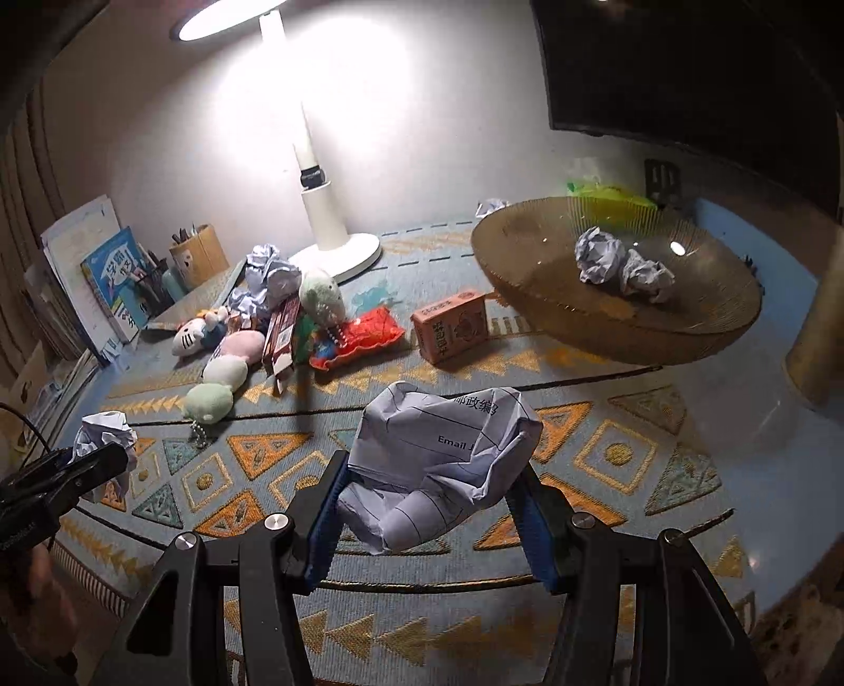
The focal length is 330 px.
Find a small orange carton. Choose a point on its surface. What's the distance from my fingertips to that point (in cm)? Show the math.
Where the fingertips would meet: pixel (428, 464), depth ≈ 12.9 cm
Small orange carton: pixel (452, 325), depth ≈ 24.5 cm
Ahead = object depth - fingertip depth = 24.5 - 12.9 = 11.6 cm
Right of the fingertips ≈ 2.0 cm
Down from the fingertips ≈ -7.4 cm
Total distance = √(ahead² + right² + down²) = √(11.6² + 2.0² + (-7.4)²) = 13.9 cm
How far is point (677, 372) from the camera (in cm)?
20.6
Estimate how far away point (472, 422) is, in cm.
9.8
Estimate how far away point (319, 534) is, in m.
0.076
